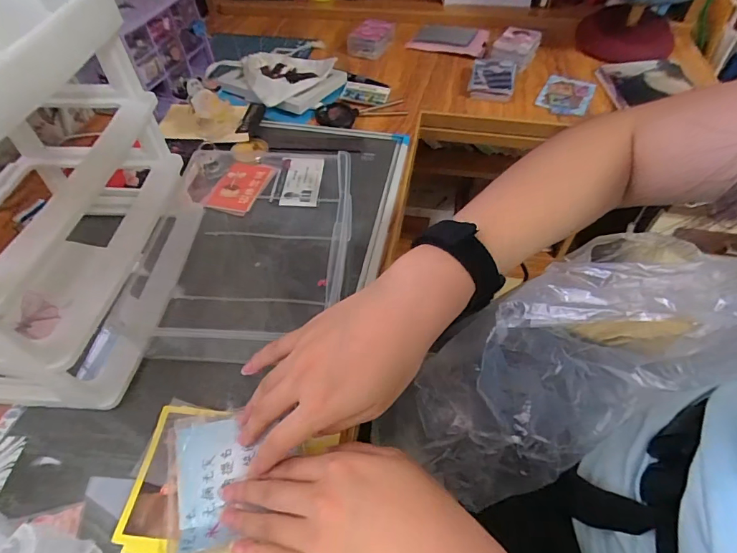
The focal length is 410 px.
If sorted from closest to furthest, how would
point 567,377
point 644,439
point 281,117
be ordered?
point 567,377
point 644,439
point 281,117

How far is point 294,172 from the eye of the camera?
0.489 m

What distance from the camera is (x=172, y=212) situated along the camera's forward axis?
446 millimetres

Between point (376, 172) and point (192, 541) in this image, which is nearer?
point (192, 541)

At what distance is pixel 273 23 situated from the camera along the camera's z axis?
846 millimetres

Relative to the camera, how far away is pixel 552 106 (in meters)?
0.617

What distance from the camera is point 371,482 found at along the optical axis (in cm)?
23.1

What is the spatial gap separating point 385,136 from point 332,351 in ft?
1.295

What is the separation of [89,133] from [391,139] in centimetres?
43.0

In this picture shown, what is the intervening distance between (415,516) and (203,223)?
1.231 ft

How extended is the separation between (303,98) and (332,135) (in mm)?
97

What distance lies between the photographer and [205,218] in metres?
0.462

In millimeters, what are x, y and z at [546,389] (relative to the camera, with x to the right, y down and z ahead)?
(125, 79, 296)

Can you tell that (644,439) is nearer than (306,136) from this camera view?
Yes

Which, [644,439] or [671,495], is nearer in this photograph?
[671,495]

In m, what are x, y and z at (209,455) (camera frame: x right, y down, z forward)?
(-0.112, 0.125, 0.287)

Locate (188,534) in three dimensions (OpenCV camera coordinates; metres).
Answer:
(-0.115, 0.163, 0.261)

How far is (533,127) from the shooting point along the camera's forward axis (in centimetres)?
60.3

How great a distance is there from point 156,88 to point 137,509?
0.557 m

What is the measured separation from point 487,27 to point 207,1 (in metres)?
0.569

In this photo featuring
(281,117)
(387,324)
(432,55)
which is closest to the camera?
(387,324)

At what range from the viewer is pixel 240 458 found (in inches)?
11.40

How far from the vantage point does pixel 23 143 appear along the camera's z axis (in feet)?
1.284
